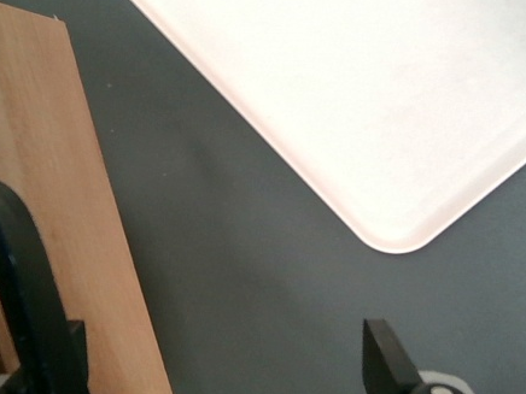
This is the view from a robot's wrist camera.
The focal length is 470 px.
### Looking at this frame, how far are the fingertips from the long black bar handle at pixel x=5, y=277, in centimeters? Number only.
7.4

